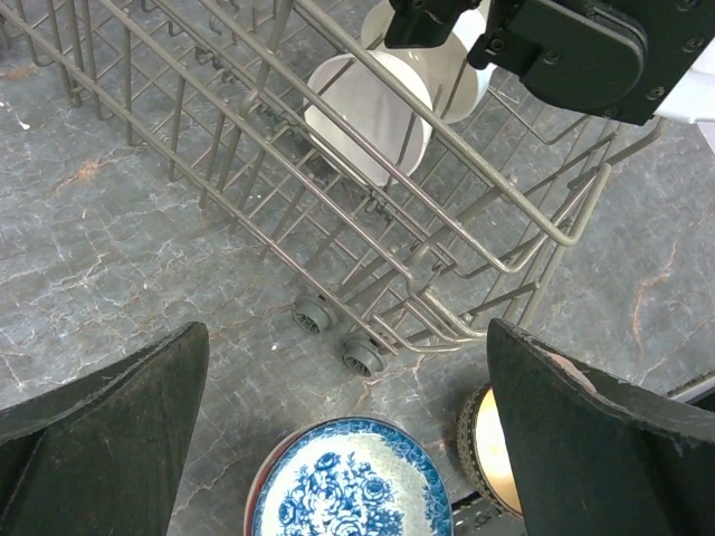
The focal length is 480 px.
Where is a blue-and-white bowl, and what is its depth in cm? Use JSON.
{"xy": [352, 482], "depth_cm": 31.2}
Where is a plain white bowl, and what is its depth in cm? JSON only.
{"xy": [359, 95], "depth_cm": 37.1}
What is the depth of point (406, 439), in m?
0.29
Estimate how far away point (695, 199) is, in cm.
65.9
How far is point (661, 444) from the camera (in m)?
0.07
